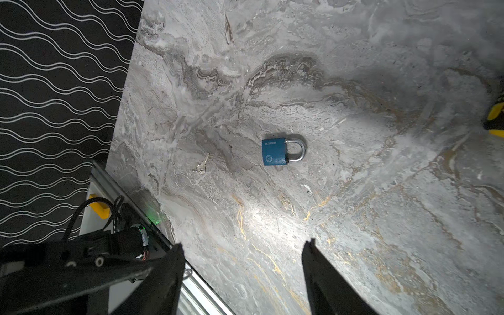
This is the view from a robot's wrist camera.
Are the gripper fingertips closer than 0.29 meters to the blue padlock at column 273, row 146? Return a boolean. true
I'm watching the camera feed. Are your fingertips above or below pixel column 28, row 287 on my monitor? above
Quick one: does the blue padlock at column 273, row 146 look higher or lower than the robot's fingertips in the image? higher
